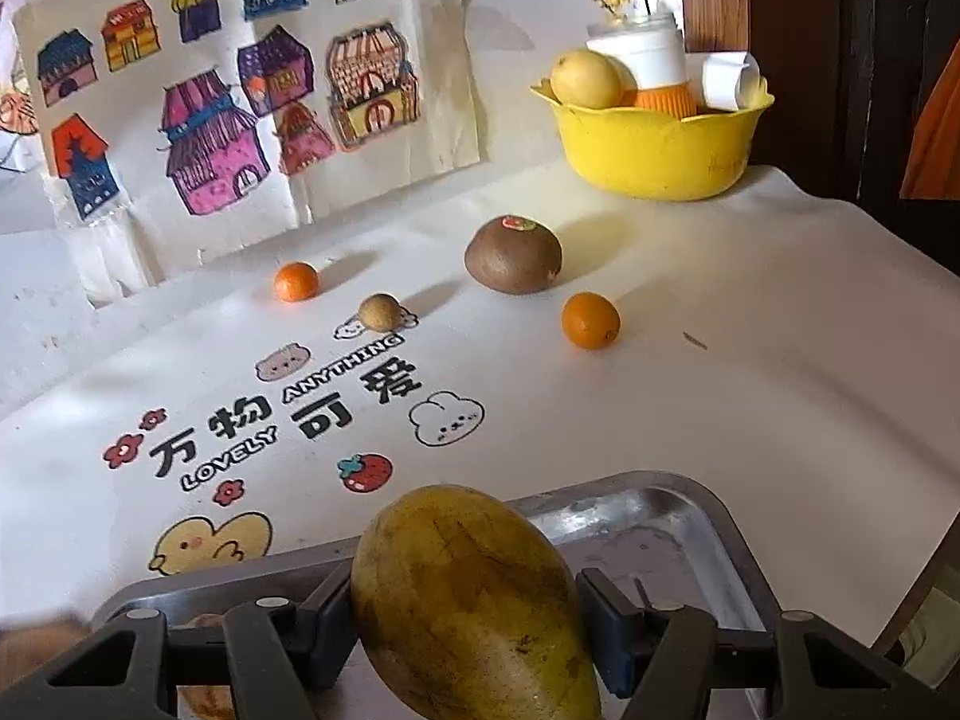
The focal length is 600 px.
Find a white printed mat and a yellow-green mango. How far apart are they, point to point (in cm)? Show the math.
White printed mat: at (784, 366), depth ≈ 31.5 cm
Yellow-green mango: at (473, 613), depth ≈ 10.5 cm
Difference across the image ≈ 19.8 cm
Depth difference = 31.5 − 10.5 = 21.0 cm
Straight-line distance = √(difference across the image² + depth difference²) = √(19.8² + 21.0²) = 28.9 cm
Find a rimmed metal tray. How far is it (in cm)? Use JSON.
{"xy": [632, 526], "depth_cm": 25.3}
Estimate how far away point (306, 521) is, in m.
0.289
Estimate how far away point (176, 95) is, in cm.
34.8
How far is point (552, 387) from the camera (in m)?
0.332
